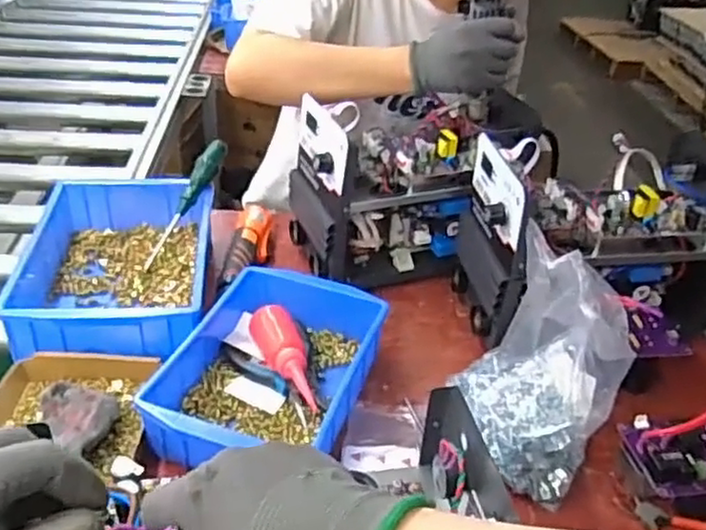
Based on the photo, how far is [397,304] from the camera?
0.901 m

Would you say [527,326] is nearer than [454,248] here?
Yes

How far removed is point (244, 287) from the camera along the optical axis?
79.4cm

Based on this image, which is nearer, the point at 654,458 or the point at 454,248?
the point at 654,458

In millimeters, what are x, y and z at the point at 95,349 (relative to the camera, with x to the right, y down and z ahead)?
(-275, 90, 727)

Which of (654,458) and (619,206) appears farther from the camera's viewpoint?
(619,206)

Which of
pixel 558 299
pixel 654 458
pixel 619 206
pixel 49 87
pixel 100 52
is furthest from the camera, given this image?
pixel 100 52

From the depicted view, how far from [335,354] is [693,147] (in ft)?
1.663

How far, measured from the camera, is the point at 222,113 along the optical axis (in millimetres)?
2279

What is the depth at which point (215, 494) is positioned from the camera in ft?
1.017

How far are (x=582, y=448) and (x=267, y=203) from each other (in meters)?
0.744

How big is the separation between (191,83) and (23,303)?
1018 mm

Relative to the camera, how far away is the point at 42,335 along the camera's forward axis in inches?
27.97

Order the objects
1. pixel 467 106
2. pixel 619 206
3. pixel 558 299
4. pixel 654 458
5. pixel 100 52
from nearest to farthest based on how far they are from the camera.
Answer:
pixel 654 458 → pixel 558 299 → pixel 619 206 → pixel 467 106 → pixel 100 52

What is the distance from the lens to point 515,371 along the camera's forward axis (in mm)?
681

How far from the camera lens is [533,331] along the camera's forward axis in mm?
713

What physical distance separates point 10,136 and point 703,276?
1.255m

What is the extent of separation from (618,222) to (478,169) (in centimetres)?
17.0

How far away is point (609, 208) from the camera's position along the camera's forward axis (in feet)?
2.470

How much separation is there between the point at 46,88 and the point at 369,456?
1.629 m

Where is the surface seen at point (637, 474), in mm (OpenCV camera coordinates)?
(272, 200, 650)

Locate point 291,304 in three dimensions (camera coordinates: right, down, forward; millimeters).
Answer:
(-73, 47, 805)

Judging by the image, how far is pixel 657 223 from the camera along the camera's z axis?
761mm
